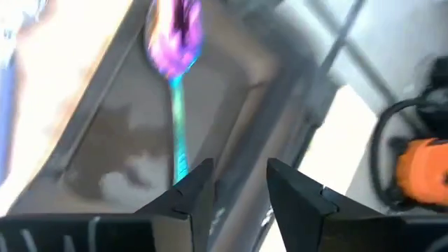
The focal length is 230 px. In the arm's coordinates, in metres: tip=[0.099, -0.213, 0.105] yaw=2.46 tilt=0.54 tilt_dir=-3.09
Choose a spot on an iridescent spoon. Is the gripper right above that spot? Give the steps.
Iridescent spoon: pixel (165, 52)
Where the gripper would land: (182, 145)
Error right in the picture: about -0.018 m
Error up in the picture: about 0.083 m
Picture right, in the arm's axes = (cos(yaw), sin(yaw)) = (cos(2.46), sin(2.46)) = (-0.777, 0.630)
Picture up, in the arm's axes = (-sin(yaw), cos(yaw)) = (-0.630, -0.777)
Move = error right * picture right + error up * picture up = -0.018 * (-0.777, 0.630) + 0.083 * (-0.630, -0.777) = (-0.038, -0.076) m
Target = tip + move = (0.099, -0.213) + (-0.038, -0.076) = (0.061, -0.289) m
Distance to move = sqrt((-0.038)^2 + (-0.076)^2) = 0.085 m
Lined up (within 0.02 m)? 0.085 >= 0.02, so no
